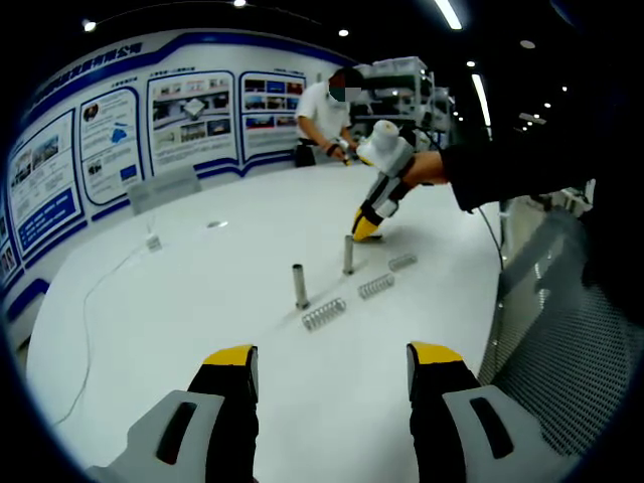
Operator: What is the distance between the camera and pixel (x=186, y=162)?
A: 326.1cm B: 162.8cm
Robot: B
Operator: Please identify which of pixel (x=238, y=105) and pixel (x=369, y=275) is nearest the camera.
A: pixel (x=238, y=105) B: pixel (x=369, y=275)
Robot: B
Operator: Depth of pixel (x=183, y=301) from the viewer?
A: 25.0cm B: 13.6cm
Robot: A
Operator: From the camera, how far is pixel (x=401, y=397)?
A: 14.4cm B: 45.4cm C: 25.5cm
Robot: A
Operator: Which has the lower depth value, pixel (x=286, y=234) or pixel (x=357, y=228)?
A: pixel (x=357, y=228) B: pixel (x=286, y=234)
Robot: A
